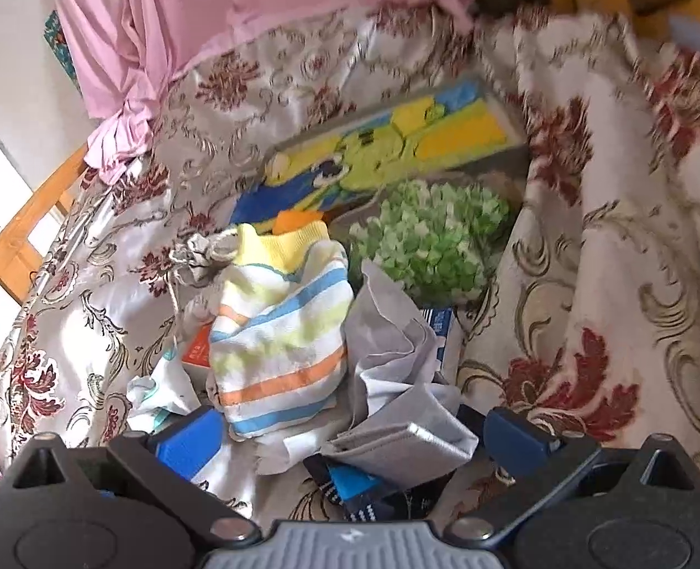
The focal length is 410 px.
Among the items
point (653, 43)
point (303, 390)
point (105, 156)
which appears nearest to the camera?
point (303, 390)

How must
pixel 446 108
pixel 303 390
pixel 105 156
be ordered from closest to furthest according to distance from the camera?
pixel 303 390 → pixel 446 108 → pixel 105 156

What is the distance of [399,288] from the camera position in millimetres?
295

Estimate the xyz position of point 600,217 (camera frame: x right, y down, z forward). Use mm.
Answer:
(179, -51, 253)

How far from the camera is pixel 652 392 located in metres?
0.186

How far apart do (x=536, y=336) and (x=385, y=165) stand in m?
0.322

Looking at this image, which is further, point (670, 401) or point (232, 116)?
point (232, 116)

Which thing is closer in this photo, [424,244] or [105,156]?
[424,244]

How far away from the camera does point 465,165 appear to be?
1.178 feet

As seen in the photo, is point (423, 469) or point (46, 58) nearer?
point (423, 469)

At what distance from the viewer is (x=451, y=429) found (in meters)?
0.199

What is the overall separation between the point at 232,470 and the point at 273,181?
1.441 ft

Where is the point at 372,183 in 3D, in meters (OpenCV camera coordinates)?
(0.028, -0.124, 0.495)

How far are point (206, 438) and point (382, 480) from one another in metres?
0.138

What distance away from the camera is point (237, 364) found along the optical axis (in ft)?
0.909

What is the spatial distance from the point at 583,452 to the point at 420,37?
0.749 metres

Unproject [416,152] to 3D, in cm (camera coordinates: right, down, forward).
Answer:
(8.4, -16.9, 49.9)

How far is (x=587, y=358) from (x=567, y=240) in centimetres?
14.3

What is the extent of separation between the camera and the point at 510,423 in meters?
0.105

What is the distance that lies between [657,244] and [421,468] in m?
0.225

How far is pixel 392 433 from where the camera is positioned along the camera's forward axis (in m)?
0.194

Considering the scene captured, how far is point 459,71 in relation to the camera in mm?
621

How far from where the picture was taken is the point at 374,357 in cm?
24.6
